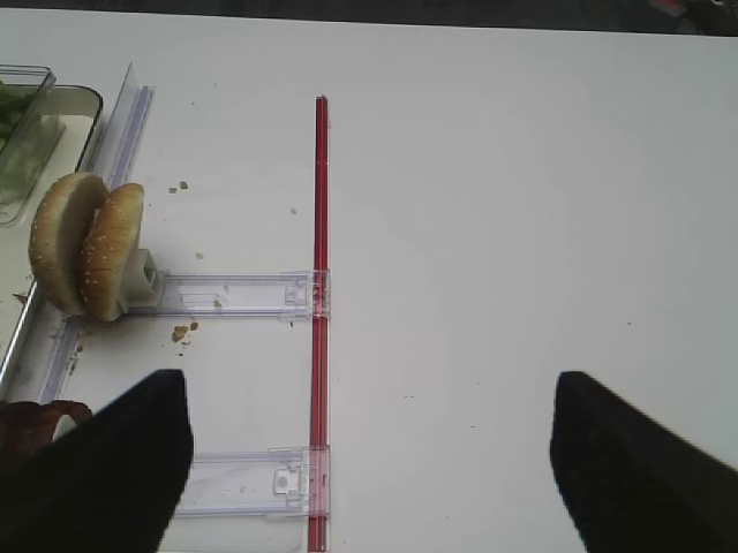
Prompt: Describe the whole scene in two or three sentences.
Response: A pale work surface fills most of the view, with a red strip running along it and clear plastic holders attached on the left. Two bun pieces stand upright at the left, near a container of something green, and a few crumbs are scattered nearby. Two dark, blurry shapes, likely gripper fingers, reach in from the lower corners.

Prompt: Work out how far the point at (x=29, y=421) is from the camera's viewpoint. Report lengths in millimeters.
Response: 290 millimeters

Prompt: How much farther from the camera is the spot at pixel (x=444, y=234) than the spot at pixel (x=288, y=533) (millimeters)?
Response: 118 millimeters

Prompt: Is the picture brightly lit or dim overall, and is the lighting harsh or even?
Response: Moderately dim, fairly even lighting

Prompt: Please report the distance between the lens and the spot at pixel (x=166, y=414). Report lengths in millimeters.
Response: 105 millimeters

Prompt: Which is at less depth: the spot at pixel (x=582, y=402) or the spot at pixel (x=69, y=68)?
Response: The spot at pixel (x=582, y=402)

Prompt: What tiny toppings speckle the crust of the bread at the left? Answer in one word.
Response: Seeds

